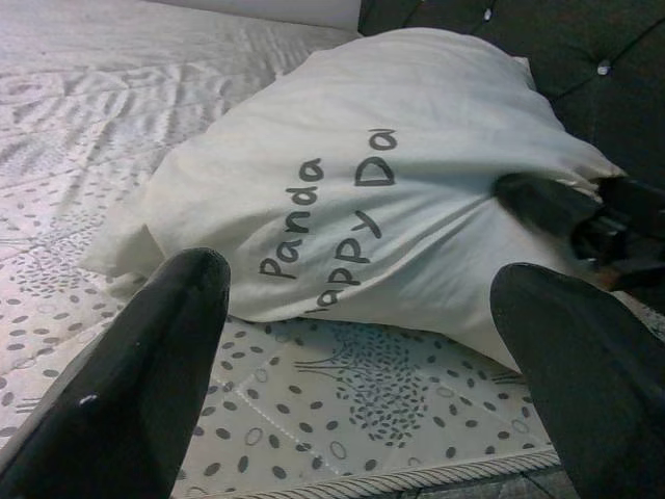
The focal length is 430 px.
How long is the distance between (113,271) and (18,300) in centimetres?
6.7

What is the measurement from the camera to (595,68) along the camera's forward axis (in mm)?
529

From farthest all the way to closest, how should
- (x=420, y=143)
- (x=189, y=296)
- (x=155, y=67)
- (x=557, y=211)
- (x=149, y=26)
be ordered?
1. (x=149, y=26)
2. (x=155, y=67)
3. (x=420, y=143)
4. (x=557, y=211)
5. (x=189, y=296)

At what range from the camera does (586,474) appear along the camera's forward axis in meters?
0.070

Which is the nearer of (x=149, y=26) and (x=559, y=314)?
(x=559, y=314)

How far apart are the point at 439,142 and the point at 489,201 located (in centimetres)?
5.1

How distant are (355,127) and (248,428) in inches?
7.65

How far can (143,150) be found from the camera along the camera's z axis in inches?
18.82

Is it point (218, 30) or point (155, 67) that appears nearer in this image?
point (155, 67)

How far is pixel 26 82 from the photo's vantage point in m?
0.574

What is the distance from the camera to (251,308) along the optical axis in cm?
27.4

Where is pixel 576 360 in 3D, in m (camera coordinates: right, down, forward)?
(0.040, 0.019, 0.071)

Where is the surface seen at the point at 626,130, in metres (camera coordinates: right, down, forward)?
(0.334, -0.135, 0.496)

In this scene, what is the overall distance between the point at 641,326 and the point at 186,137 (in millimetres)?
538

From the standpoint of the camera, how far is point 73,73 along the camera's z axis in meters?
0.634

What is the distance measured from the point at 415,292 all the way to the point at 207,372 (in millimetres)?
165

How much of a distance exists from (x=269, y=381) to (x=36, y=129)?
42.0cm

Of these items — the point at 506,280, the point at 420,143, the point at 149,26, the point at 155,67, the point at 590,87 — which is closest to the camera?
the point at 506,280

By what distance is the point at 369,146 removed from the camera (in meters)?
0.266

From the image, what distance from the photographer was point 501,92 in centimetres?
33.4

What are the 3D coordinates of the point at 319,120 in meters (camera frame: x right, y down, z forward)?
(-0.013, -0.085, 0.286)

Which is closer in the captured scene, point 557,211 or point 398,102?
point 557,211

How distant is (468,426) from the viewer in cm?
26.6
